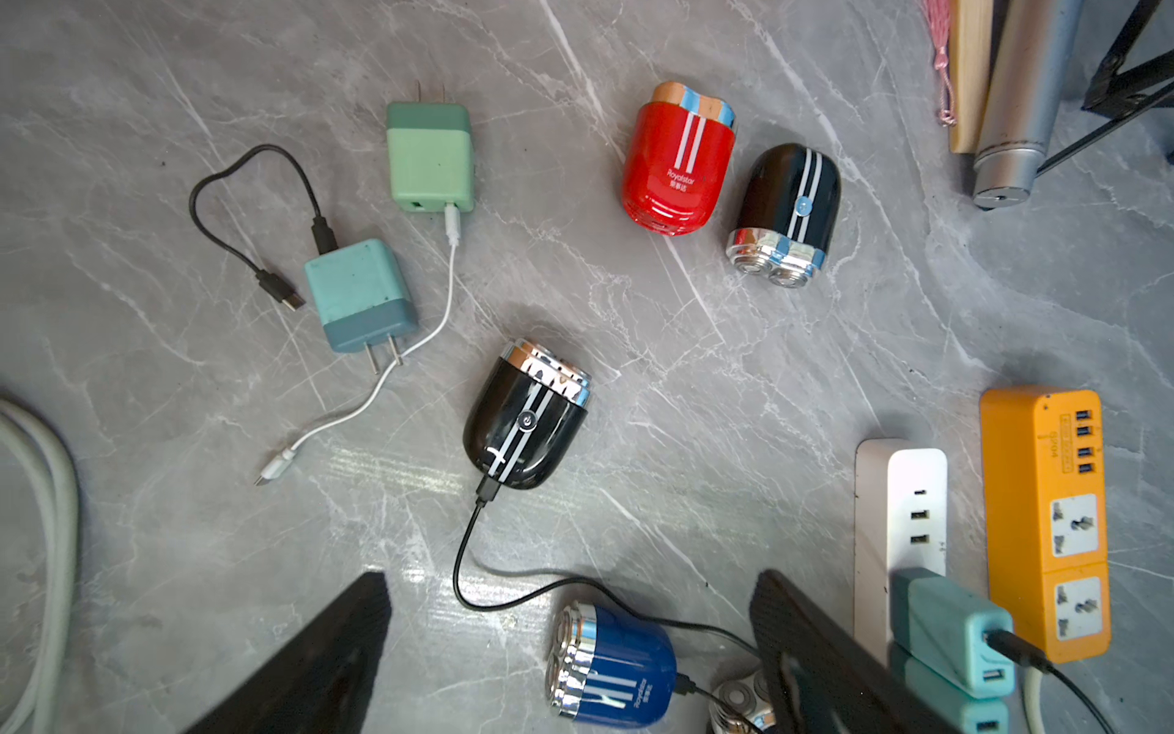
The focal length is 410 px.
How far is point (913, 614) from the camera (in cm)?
23.2
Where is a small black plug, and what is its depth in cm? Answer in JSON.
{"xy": [275, 286], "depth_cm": 21.9}
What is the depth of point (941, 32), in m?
0.269
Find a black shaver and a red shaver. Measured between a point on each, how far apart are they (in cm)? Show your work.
Black shaver: pixel (527, 414), depth ≈ 21.1 cm
Red shaver: pixel (682, 141), depth ≈ 21.9 cm
Gap in the image plane ≈ 15.8 cm
Depth gap = 21.9 − 21.1 = 0.8 cm
Straight-line distance = √(gap in the image plane² + depth gap²) = √(15.8² + 0.8²) = 15.8 cm
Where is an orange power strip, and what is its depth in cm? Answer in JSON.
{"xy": [1041, 424], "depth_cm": 25.2}
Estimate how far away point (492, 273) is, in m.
0.240
